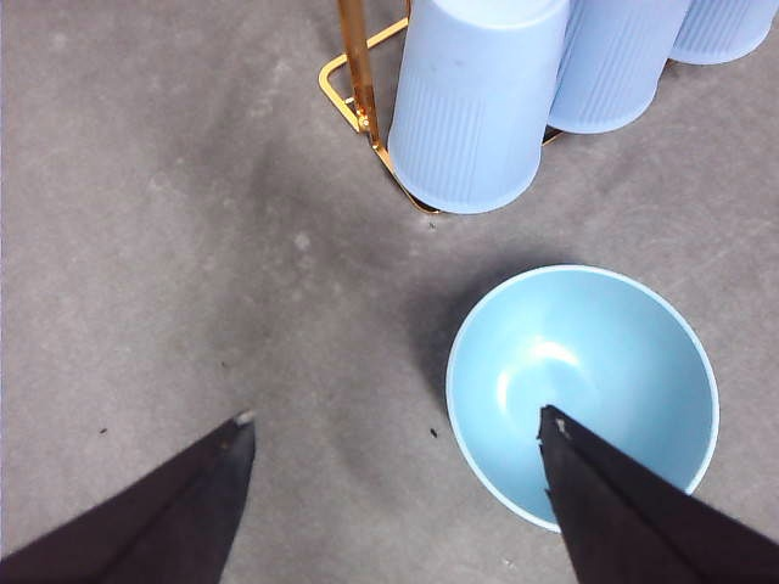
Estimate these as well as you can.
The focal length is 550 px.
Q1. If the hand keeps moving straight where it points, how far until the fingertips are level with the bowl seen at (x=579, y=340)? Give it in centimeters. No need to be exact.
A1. 17cm

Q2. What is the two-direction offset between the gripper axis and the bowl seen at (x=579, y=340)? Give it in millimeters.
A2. Right 98mm; down 59mm

